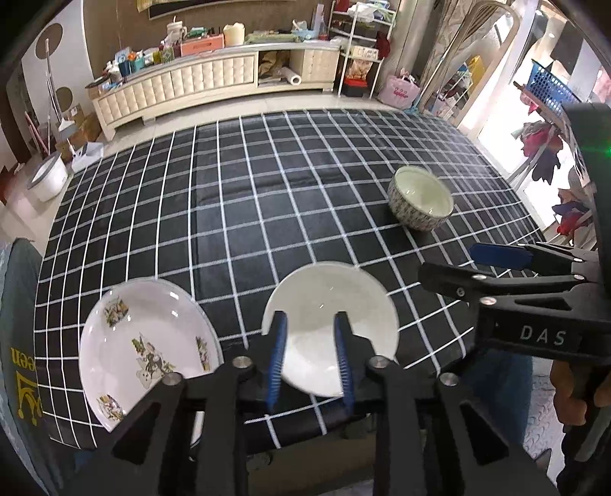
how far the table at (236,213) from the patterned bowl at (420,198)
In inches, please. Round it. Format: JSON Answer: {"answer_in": 11}
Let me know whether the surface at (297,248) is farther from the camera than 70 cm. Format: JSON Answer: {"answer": false}
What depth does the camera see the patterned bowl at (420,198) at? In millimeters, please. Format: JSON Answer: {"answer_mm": 339}
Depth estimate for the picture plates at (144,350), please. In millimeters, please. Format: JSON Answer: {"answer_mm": 180}
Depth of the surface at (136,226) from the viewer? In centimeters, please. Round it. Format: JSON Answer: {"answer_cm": 27}
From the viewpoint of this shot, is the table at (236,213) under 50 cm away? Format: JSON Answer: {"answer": true}
